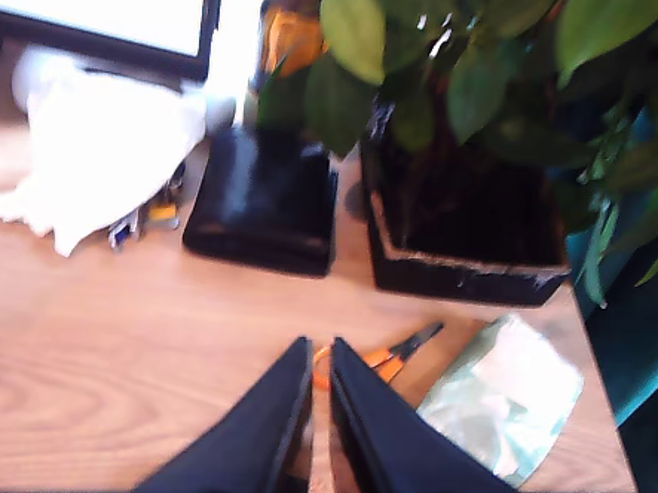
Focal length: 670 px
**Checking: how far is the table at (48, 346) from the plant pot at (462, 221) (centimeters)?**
28.6

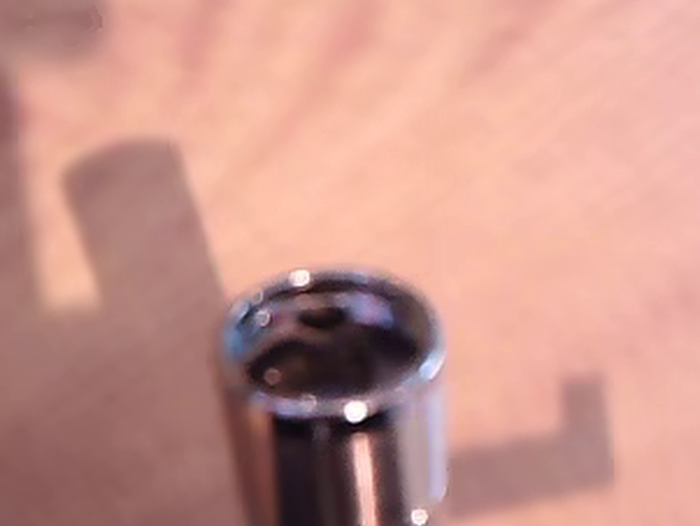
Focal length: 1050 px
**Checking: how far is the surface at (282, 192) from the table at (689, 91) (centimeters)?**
7.6

